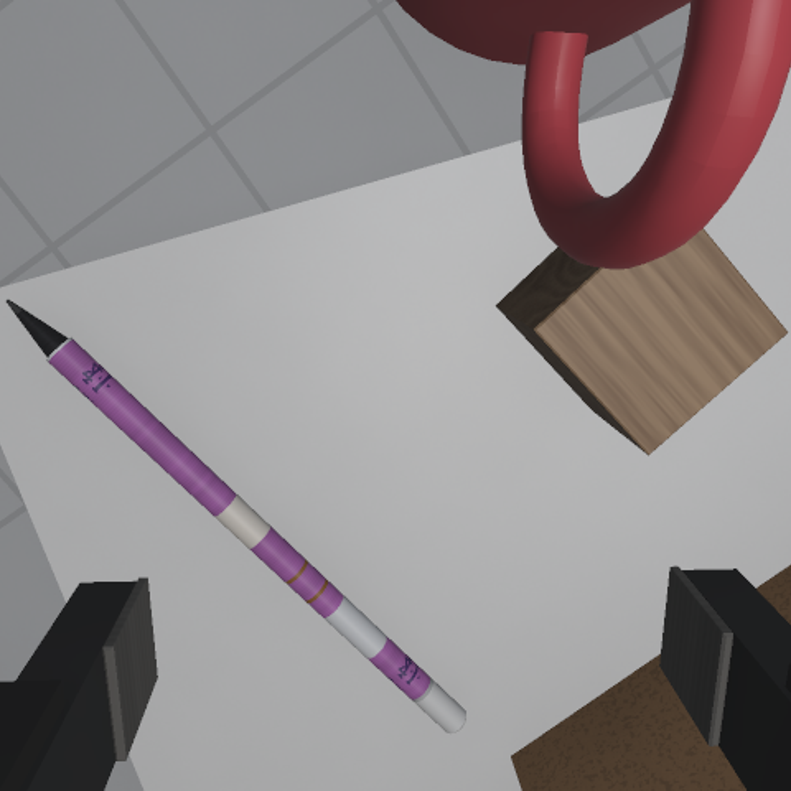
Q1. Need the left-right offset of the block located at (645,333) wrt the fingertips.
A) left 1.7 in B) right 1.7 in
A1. B) right 1.7 in

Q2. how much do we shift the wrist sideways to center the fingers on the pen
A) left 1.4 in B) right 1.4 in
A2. A) left 1.4 in

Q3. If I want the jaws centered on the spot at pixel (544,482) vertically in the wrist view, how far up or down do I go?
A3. up 0.5 in

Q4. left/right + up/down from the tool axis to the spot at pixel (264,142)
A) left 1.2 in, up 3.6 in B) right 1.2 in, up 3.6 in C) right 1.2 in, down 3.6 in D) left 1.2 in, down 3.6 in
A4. A) left 1.2 in, up 3.6 in

